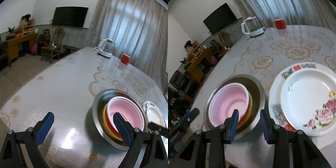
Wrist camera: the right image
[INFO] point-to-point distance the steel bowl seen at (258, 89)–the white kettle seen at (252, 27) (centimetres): 58.7
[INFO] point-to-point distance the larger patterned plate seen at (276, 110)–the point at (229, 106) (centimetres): 13.1
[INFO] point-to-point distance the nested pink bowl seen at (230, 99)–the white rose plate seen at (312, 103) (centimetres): 20.3
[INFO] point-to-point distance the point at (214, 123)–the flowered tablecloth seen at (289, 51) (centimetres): 35.9
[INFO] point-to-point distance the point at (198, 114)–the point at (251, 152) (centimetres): 15.1
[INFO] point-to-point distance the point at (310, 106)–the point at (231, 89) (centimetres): 19.3
